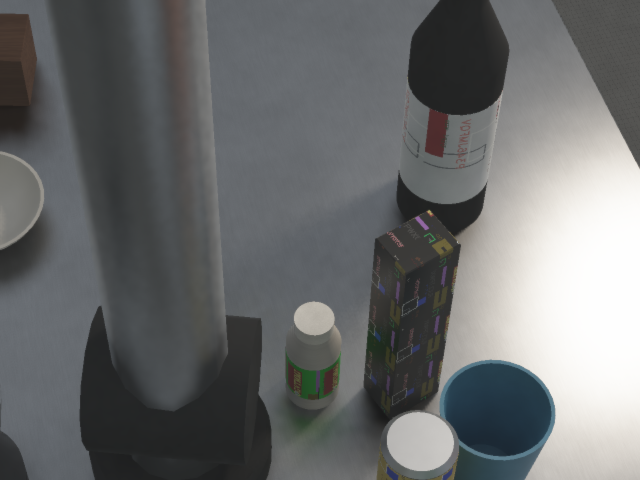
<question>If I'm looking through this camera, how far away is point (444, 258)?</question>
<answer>1.024 metres</answer>
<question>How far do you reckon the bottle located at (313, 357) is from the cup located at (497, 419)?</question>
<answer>0.147 metres</answer>
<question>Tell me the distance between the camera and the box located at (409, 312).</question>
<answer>1.050 metres</answer>
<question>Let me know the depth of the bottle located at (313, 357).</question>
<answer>1.111 metres</answer>
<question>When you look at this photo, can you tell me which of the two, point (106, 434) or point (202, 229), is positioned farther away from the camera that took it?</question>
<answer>point (106, 434)</answer>
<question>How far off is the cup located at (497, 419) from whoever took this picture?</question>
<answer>1.122 metres</answer>
